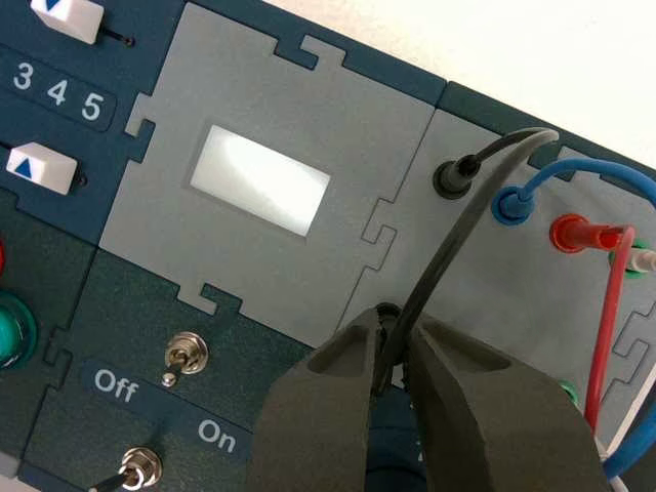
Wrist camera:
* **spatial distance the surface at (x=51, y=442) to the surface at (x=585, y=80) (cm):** 30.4
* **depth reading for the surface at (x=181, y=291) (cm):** 17.4
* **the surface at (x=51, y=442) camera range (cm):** 19.1
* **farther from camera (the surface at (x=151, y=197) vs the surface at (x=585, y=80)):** surface at (x=585, y=80)
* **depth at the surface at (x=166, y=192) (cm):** 17.1
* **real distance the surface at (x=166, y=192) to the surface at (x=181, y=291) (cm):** 3.9
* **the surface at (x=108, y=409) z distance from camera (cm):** 18.4
